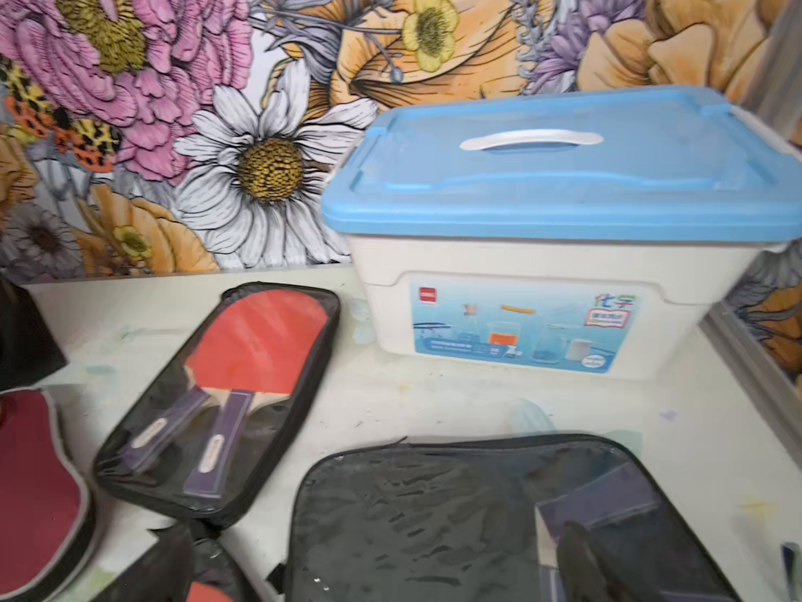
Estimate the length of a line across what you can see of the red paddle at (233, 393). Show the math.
Actual span ≈ 24.5 cm
Opposite edges: (187, 492), (284, 289)
Apparent span = √((284 − 187)² + (492 − 289)²) = 225 px
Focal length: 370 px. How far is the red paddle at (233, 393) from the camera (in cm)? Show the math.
Depth = focal length × actual span ÷ apparent span = 370 × 24.5 ÷ 225 = 40.3 cm
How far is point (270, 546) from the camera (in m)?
0.30
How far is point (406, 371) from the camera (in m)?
0.40
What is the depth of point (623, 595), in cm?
6.9
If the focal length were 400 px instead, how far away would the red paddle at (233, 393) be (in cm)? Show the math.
Depth = focal length × actual span ÷ apparent span = 400 × 24.5 ÷ 225 = 43.6 cm
